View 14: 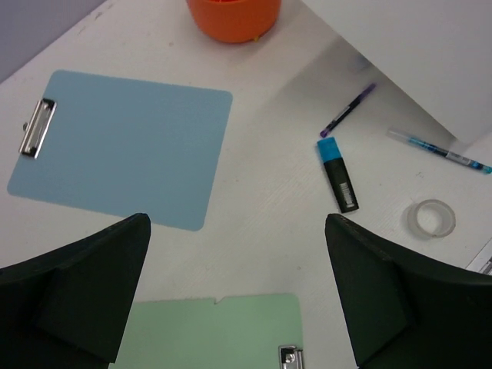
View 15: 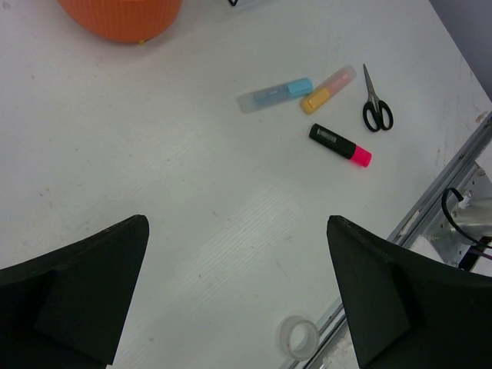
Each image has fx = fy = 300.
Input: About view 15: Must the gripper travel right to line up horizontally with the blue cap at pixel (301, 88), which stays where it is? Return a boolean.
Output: True
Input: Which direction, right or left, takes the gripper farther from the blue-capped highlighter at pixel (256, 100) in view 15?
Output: Left.
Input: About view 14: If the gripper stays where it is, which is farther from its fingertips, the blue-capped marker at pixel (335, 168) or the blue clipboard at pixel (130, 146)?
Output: The blue clipboard.
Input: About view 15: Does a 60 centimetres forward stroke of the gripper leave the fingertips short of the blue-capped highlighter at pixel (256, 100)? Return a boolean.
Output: False
